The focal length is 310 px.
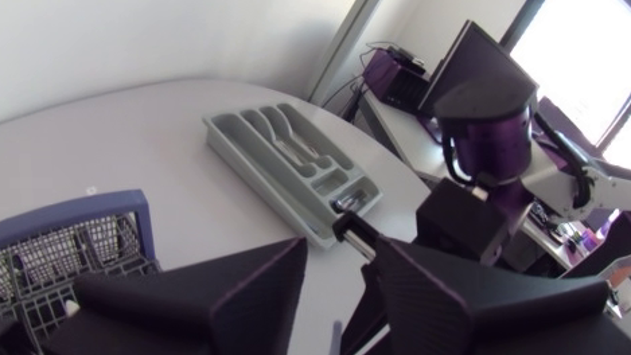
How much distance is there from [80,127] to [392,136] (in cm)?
102.8

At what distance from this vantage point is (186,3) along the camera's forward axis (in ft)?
1.985

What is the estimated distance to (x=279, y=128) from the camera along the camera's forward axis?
2.445ft

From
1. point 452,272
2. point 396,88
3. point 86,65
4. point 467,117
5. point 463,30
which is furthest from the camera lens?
point 396,88

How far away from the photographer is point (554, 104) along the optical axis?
4.273 ft

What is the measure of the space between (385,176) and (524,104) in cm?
71.7

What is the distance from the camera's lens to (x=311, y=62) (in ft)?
4.288

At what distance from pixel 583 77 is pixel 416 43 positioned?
4.325 ft

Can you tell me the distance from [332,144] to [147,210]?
1.883ft

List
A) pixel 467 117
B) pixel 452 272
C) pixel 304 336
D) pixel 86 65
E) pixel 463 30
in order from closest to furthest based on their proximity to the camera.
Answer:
pixel 452 272 < pixel 467 117 < pixel 304 336 < pixel 86 65 < pixel 463 30

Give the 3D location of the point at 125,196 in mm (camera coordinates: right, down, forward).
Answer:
(-148, 16, 204)

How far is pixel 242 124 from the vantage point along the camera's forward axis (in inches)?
25.06

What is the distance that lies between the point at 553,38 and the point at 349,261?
2.178 metres

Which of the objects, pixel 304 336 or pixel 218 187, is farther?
pixel 218 187

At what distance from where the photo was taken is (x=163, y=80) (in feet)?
2.379

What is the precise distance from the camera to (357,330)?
0.167 m

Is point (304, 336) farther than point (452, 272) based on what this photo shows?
Yes

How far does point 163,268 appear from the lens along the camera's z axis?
38.2 cm

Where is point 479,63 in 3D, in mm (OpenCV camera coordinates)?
(680, -475, 1078)

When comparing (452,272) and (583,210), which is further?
(583,210)

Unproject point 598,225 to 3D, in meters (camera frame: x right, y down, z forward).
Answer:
(1.670, 0.313, 1.220)

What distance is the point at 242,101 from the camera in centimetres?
81.8

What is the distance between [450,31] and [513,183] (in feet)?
6.836
